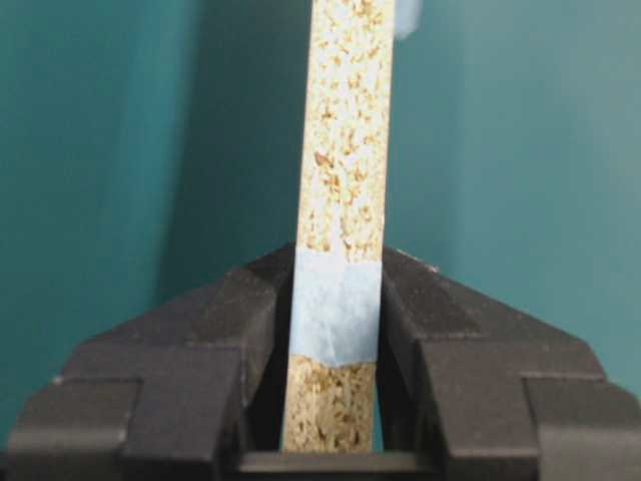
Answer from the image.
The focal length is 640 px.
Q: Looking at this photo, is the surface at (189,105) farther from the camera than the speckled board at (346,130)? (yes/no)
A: yes
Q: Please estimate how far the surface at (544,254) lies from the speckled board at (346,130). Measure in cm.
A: 7.5 centimeters
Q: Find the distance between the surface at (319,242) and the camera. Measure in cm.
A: 12.0 centimeters
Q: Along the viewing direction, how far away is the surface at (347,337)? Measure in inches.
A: 4.6 inches
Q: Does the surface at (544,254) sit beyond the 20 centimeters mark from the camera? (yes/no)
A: no
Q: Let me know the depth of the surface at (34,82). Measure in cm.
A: 20.2 centimeters
